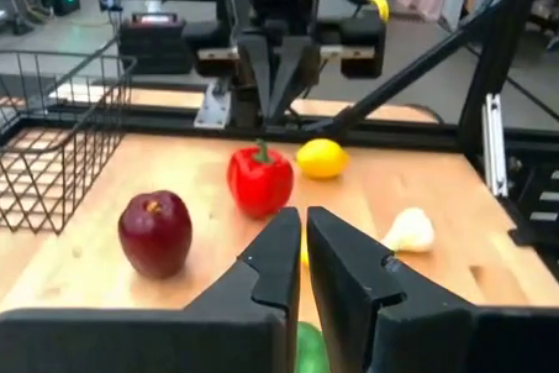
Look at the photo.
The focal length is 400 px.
Query: Does the lemon seen at x=322, y=157 span less than 3cm in width?
(a) Yes (b) No
Result: b
Query: Using the wrist camera's axes, express the position of the lemon seen at x=322, y=157 relative to the red pepper seen at x=258, y=168 as left/right, up/down and forward/back distances.
(a) left: 8.7cm; up: 1.4cm; forward: 9.8cm (b) right: 8.7cm; up: 1.4cm; forward: 9.8cm
Result: b
